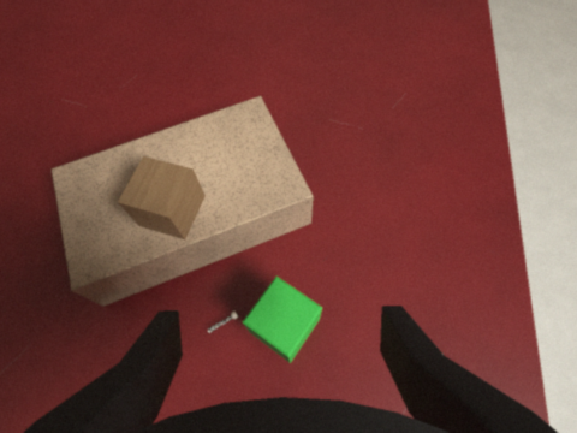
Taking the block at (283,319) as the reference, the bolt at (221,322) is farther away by 3.4 centimetres.
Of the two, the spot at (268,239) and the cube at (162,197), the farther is the spot at (268,239).
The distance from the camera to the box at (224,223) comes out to 23.4 centimetres.
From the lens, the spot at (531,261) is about 119.6 centimetres away.
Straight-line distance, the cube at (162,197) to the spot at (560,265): 133.8 centimetres.
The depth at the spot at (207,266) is 26.5 centimetres.
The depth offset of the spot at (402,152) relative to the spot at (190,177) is 9.0 centimetres.
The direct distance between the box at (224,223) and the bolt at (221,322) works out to 6.6 centimetres.
